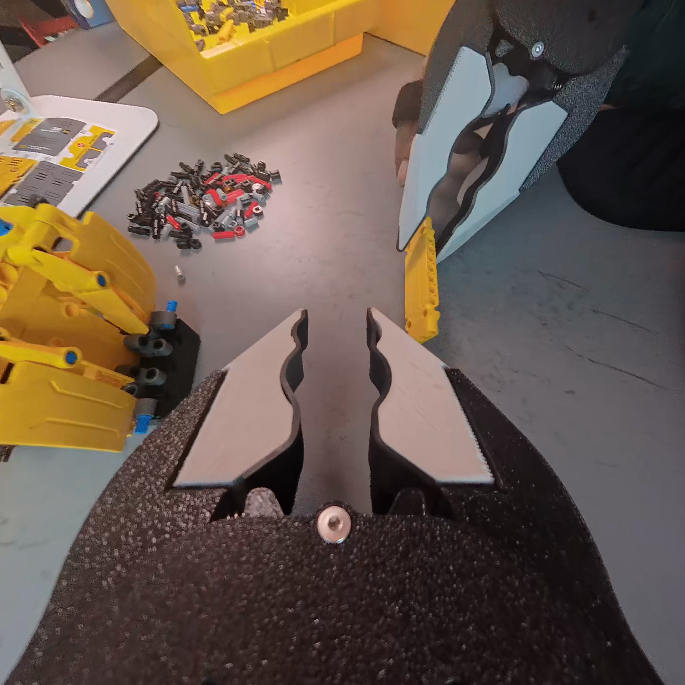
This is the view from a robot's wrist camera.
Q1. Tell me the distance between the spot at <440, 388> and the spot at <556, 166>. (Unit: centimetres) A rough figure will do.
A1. 28 cm

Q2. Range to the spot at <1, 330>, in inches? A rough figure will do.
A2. 3 in

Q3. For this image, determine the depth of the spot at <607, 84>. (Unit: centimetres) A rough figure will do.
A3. 15 cm

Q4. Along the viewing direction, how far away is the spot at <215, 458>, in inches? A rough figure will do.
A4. 3 in

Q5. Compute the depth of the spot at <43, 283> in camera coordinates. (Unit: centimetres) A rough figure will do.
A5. 11 cm

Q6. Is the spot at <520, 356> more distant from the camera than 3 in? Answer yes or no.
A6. Yes

